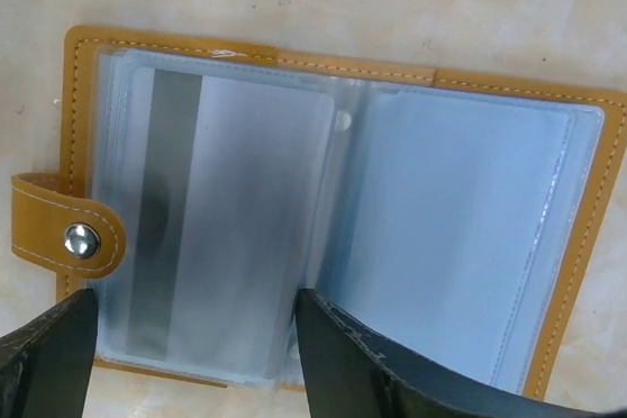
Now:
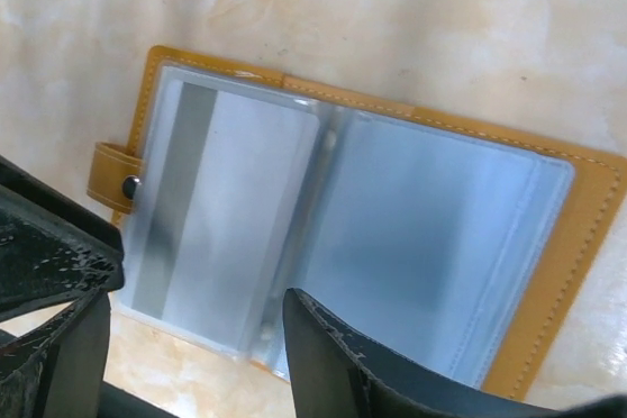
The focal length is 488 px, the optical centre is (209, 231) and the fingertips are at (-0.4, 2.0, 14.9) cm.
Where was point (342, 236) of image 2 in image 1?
[375, 235]
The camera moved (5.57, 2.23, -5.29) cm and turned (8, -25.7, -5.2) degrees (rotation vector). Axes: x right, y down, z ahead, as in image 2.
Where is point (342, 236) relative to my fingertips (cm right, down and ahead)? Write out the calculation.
In image 1: (375, 235)
Lens distortion: small
Corrected for the turn = (375, 235) rotated by (-8, 25.7, 5.2) degrees = (689, 351)
Shift in x = 689 - 342 = 347 px
Pixels from centre = 689 - 209 = 480 px
Depth = (focal length * move right - pixels from centre * move ahead) / shift = (488 * 5.57 - 480 * (-5.29)) / 347 = (2718.16 - (-2539.2)) / 347 = 5257.36 / 347 = 15.2 cm
Right of the camera = (x - centre x) * depth / focal length = (342 - 209) * 15.2 / 488 = 4.1 cm
Down from the camera = (y - centre y) * depth / focal length = (236 - 231) * 15.2 / 488 = 0.2 cm
From the fingertips = (right, down, depth) - fingertips = (4.1, 0.2, 15.2) - (-0.4, 2.0, 14.9) = (4.5, -1.8, 0.3) cm
Between the fingers? no
